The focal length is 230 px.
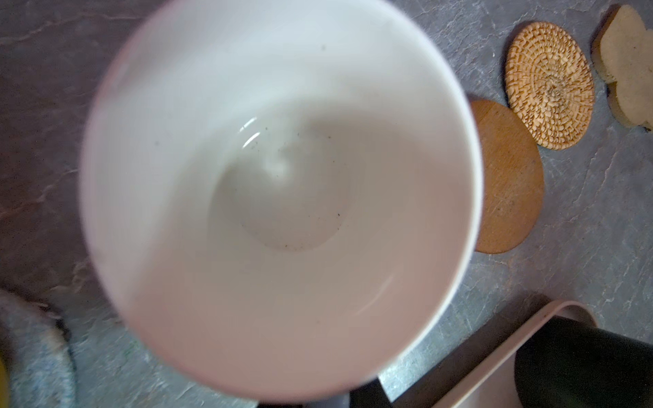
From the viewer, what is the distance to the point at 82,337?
113 mm

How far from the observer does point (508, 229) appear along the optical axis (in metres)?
0.178

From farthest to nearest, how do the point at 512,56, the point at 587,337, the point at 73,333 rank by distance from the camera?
the point at 512,56 → the point at 587,337 → the point at 73,333

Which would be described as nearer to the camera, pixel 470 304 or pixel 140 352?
pixel 140 352

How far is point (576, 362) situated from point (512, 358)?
3.7 centimetres

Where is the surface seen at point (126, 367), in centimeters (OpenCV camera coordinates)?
(-10.3, 7.9, 11.7)

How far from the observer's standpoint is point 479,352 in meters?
0.177

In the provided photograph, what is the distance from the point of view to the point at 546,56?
20.9 cm

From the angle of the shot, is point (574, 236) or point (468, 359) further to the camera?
point (574, 236)

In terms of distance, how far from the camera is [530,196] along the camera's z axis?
7.31 inches

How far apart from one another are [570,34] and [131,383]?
0.432m

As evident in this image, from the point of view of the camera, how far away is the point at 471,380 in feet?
0.522

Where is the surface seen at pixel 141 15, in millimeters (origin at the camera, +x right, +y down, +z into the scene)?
(-104, -100, 128)

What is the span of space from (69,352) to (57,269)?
38 millimetres

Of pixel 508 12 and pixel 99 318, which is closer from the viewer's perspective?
pixel 99 318

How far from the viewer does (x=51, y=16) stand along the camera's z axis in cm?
11.7

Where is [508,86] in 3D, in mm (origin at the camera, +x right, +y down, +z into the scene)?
(153, -92, 194)

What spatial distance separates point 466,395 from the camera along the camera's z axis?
6.06 inches

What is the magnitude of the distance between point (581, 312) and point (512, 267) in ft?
0.215

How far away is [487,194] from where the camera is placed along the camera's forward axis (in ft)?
0.570

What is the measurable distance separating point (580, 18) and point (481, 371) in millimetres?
327

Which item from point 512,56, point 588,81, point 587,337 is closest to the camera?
point 587,337

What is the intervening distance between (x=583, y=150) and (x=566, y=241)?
3.39 inches
